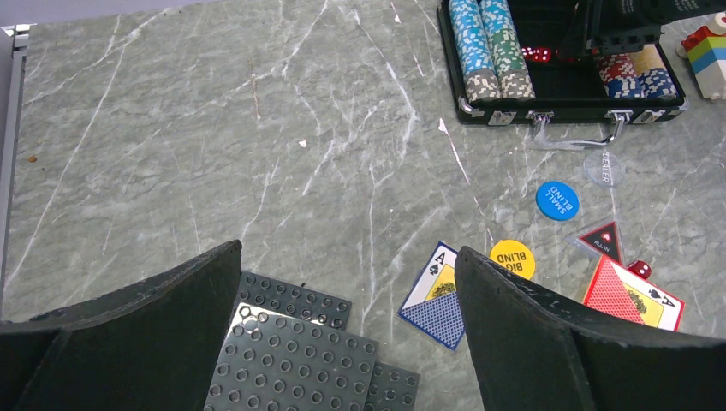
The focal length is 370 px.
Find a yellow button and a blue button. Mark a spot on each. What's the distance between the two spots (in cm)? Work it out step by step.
Yellow button: pixel (510, 253), depth ≈ 40.5 cm
Blue button: pixel (558, 201), depth ≈ 43.4 cm
Offset in the image plane ≈ 8.9 cm
Depth offset = 43.4 − 40.5 = 2.9 cm
Straight-line distance = √(offset in the image plane² + depth offset²) = √(8.9² + 2.9²) = 9.4 cm
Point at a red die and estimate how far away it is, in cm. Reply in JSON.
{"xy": [639, 267], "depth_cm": 39.5}
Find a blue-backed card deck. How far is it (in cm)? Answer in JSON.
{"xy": [430, 310], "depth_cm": 36.0}
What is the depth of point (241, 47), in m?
0.504
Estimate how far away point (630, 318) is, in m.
0.369
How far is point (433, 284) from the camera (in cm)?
37.1
